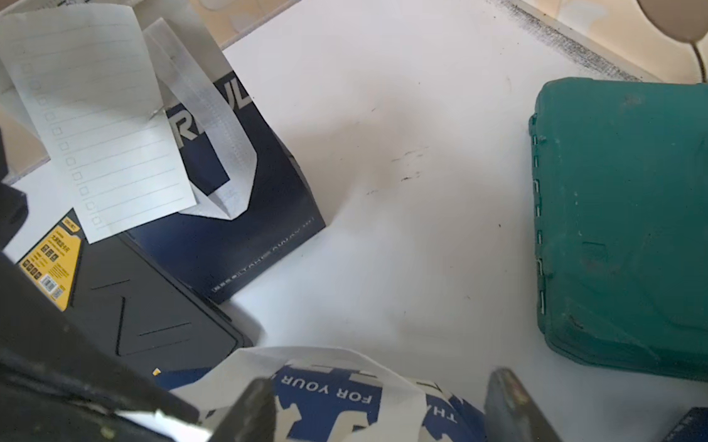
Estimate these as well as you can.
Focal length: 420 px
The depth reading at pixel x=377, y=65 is 51 cm.
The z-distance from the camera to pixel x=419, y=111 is 47 cm.
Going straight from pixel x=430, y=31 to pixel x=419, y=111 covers 13 cm.
